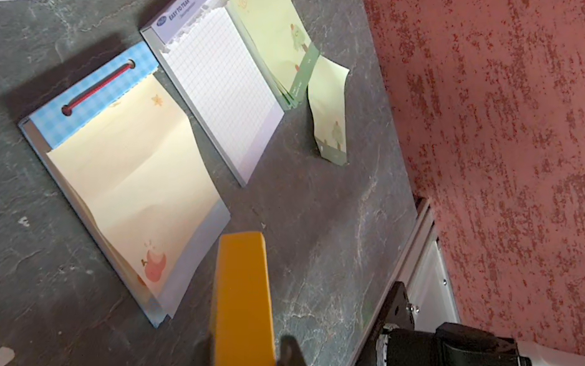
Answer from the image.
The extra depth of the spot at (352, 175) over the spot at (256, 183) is 16.6 cm.
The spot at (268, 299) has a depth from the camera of 10.8 cm.
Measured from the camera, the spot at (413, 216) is 71.7 cm away.
